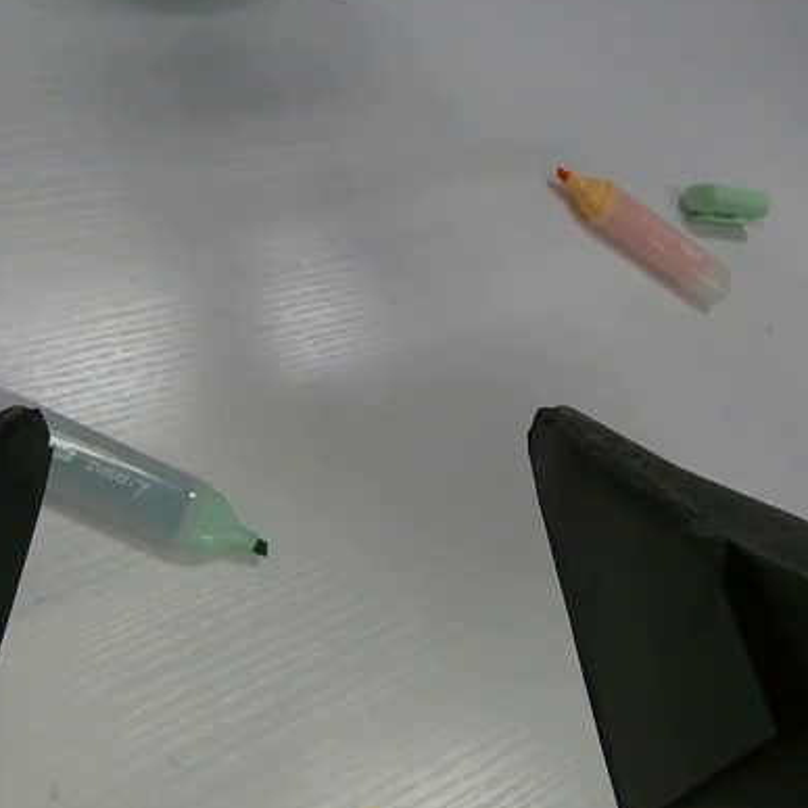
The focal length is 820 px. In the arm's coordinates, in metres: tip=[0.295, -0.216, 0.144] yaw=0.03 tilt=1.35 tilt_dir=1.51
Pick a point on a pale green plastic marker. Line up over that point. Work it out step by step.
Pale green plastic marker: pixel (107, 479)
Going straight down, the gripper lands at: (152, 549)
Gap right in the image ≈ -0.017 m
Gap up in the image ≈ 0.019 m
Image right, in the arm's axes = (cos(yaw), sin(yaw)) = (cos(0.03), sin(0.03)) = (1.000, 0.030)
Image up, in the arm's axes = (-sin(yaw), cos(yaw)) = (-0.030, 1.000)
Move = gap right × image right + gap up × image up = -0.017 × (1.000, 0.030) + 0.019 × (-0.030, 1.000) = (-0.018, 0.018) m
Target = tip + move = (0.295, -0.216) + (-0.018, 0.018) = (0.277, -0.198) m
Length of the move = √((-0.018)² + 0.018²) = 0.025 m
Already lined up (within 0.02 m)? 0.025 ≥ 0.02, so no
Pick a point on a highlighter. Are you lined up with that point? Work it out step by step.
Highlighter: pixel (612, 211)
Going straight down, the gripper lands at: (152, 549)
Gap right in the image ≈ 0.202 m
Gap up in the image ≈ 0.168 m
Image right, in the arm's axes = (cos(yaw), sin(yaw)) = (cos(0.03), sin(0.03)) = (1.000, 0.030)
Image up, in the arm's axes = (-sin(yaw), cos(yaw)) = (-0.030, 1.000)
Move = gap right × image right + gap up × image up = 0.202 × (1.000, 0.030) + 0.168 × (-0.030, 1.000) = (0.197, 0.174) m
Target = tip + move = (0.295, -0.216) + (0.197, 0.174) = (0.492, -0.042) m
Length of the move = √(0.197² + 0.174²) = 0.263 m
Lined up (within 0.02 m)? 0.263 ≥ 0.02, so no
